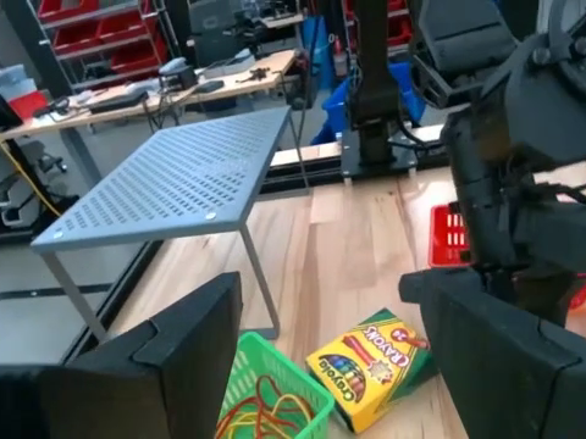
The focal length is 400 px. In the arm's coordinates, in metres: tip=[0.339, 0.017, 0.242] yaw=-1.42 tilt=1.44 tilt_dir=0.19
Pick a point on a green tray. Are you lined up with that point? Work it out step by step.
Green tray: at (260, 360)
Going straight down, the gripper lands: below the picture
Offset right in the picture ≈ -0.096 m
Offset up in the picture ≈ 0.173 m
Picture right, in the arm's axes = (cos(yaw), sin(yaw)) = (cos(-1.42), sin(-1.42)) = (0.150, -0.989)
Picture up, in the arm's axes = (-sin(yaw), cos(yaw)) = (0.989, 0.150)
Move = offset right × picture right + offset up × picture up = -0.096 × (0.150, -0.989) + 0.173 × (0.989, 0.150) = (0.157, 0.121) m
Target = tip + move = (0.339, 0.017) + (0.157, 0.121) = (0.496, 0.138) m
Distance to move = √(0.157² + 0.121²) = 0.198 m
Lined up (within 0.02 m)? 0.198 ≥ 0.02, so no
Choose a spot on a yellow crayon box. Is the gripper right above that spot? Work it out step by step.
Yellow crayon box: at (371, 366)
Going straight down, the gripper lands: below the picture
Offset right in the picture ≈ 0.002 m
Offset up in the picture ≈ 0.158 m
Picture right, in the arm's axes = (cos(yaw), sin(yaw)) = (cos(-1.42), sin(-1.42)) = (0.150, -0.989)
Picture up, in the arm's axes = (-sin(yaw), cos(yaw)) = (0.989, 0.150)
Move = offset right × picture right + offset up × picture up = 0.002 × (0.150, -0.989) + 0.158 × (0.989, 0.150) = (0.157, 0.022) m
Target = tip + move = (0.339, 0.017) + (0.157, 0.022) = (0.496, 0.039) m
Distance to move = √(0.157² + 0.022²) = 0.159 m
Lined up (within 0.02 m)? 0.159 ≥ 0.02, so no
